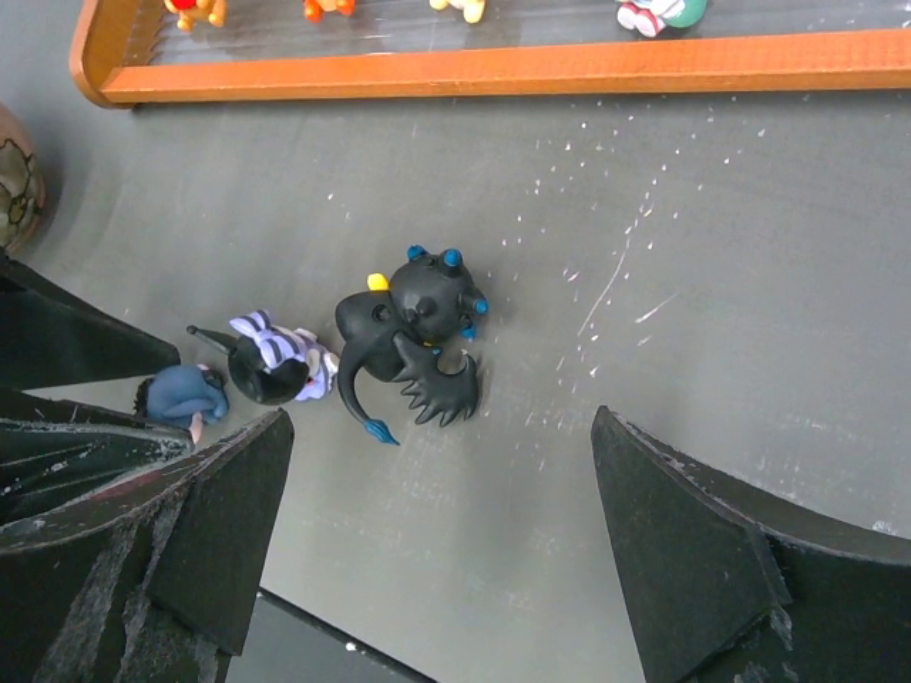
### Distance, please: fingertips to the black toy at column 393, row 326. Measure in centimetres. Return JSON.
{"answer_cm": 8.5}

